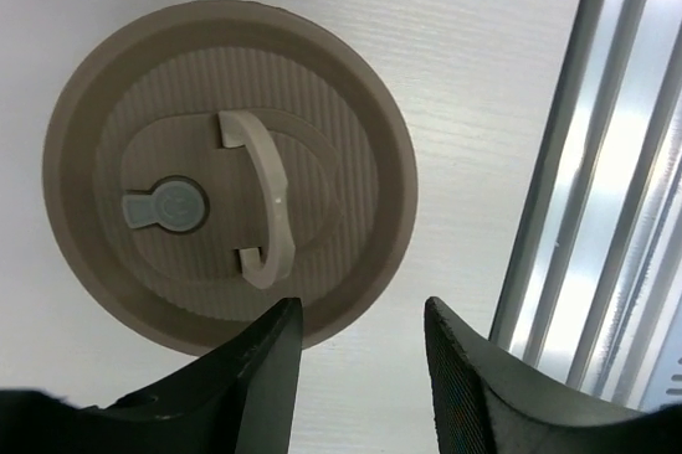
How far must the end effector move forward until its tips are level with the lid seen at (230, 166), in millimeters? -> around 32 mm
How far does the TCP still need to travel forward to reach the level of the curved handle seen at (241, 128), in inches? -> around 1.5 in
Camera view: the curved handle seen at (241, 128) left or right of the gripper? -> left
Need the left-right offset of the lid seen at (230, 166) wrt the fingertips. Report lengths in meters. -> left 0.040 m
